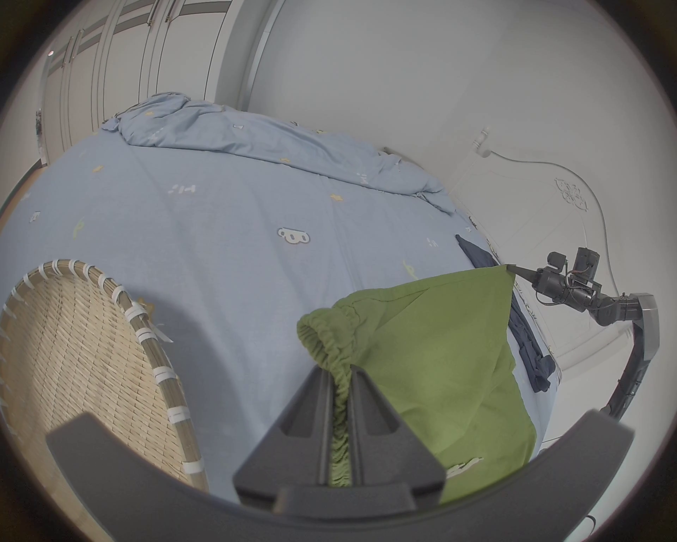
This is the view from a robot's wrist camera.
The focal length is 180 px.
Operator: Estimate the true distance between the spot at pixel (218,336) and the spot at pixel (200,144). No need to be exact. Answer in a sentence.
Robot: The spot at pixel (218,336) and the spot at pixel (200,144) sit about 18 in from each other.
Operator: What's the camera's distance to the spot at pixel (218,336)? No need to be exact. Answer in a sentence.
Robot: Looking through the camera, the spot at pixel (218,336) is about 6 in away.
Operator: What's the range from the camera to the spot at pixel (340,264)? No need to be exact. Answer in a sentence.
Robot: In camera coordinates, the spot at pixel (340,264) has a depth of 11 in.
Operator: From where this photo was taken, how far away is the spot at pixel (170,244)? No need to be exact. Answer in a sentence.
Robot: The distance between the lens and the spot at pixel (170,244) is 7 in.
Operator: How much distance separates the camera from the spot at pixel (371,241)? No need to be exact. Answer in a sentence.
Robot: Seen from the camera, the spot at pixel (371,241) lies at a depth of 14 in.
Operator: How far away does the spot at pixel (200,144) sit from the point where this was shot? No need to be exact. Answer in a sentence.
Robot: The distance between the lens and the spot at pixel (200,144) is 13 in.
Operator: Find the distance between the spot at pixel (264,402) and the camera. No need to be exact. Answer in a sentence.
Robot: Seen from the camera, the spot at pixel (264,402) lies at a depth of 5 in.
